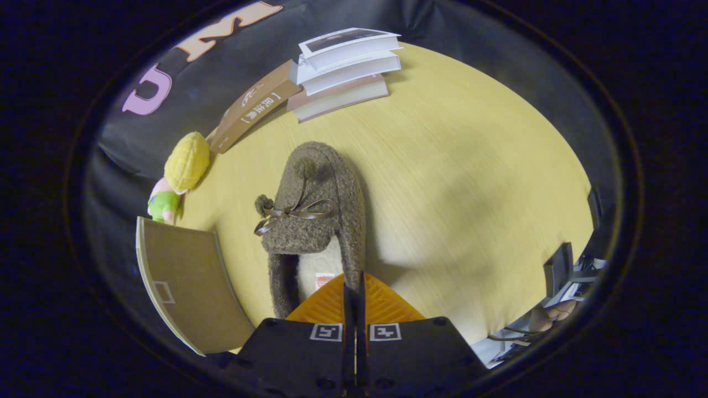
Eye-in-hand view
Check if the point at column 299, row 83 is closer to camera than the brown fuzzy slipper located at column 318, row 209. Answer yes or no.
no

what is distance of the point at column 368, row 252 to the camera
approximately 19.2 centimeters

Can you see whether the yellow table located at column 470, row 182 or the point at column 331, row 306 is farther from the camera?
the yellow table located at column 470, row 182

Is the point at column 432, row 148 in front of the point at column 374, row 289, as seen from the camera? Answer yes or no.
no

